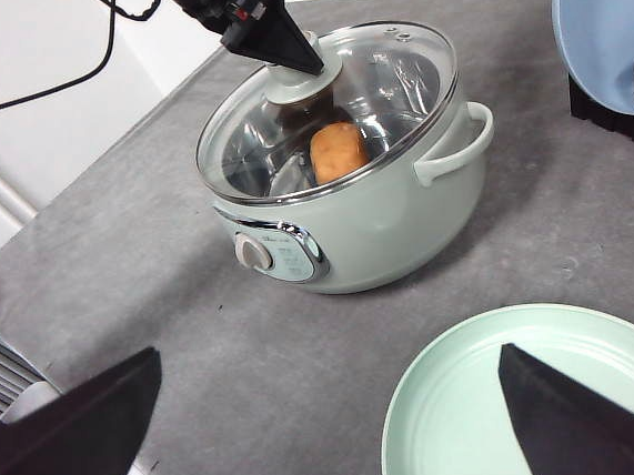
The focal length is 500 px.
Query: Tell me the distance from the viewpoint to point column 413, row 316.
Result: That's 419 mm.
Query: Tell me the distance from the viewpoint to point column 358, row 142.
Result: That's 458 mm.
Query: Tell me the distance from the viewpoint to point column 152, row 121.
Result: That's 899 mm.
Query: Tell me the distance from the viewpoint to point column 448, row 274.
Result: That's 433 mm.
